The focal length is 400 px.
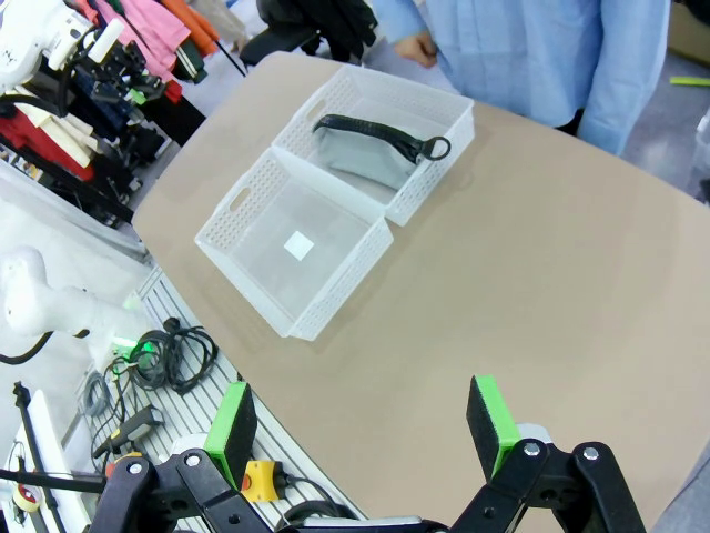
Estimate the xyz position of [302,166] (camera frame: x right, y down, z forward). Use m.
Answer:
(-0.086, -0.173, 0.629)

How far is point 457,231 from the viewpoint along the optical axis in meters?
0.549

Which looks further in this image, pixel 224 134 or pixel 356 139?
pixel 224 134

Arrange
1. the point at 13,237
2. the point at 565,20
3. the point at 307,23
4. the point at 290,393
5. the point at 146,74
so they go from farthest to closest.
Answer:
1. the point at 307,23
2. the point at 13,237
3. the point at 146,74
4. the point at 290,393
5. the point at 565,20

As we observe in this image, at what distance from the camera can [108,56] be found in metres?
0.535

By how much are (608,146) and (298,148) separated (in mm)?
538

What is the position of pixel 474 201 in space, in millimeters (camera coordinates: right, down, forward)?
(170, -104, 555)

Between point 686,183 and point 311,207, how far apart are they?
1.512 metres

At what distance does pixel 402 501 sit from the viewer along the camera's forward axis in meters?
0.438

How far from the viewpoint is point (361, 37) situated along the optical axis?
2.089m

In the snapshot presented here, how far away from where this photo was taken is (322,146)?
0.663 m

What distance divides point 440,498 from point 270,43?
234.0 cm

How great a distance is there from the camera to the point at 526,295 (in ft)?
1.557

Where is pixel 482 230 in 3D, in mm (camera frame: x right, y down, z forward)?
(173, -60, 533)

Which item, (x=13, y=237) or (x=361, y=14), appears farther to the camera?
(x=361, y=14)

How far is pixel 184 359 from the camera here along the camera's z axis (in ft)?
2.813

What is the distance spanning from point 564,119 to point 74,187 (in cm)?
235.7

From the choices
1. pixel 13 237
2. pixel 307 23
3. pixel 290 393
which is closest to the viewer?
pixel 290 393

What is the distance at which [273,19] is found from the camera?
2184 mm

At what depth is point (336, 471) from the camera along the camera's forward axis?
0.487m

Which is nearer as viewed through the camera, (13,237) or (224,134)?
(224,134)

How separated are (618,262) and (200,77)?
1.932m

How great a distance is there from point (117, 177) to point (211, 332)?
8.247ft
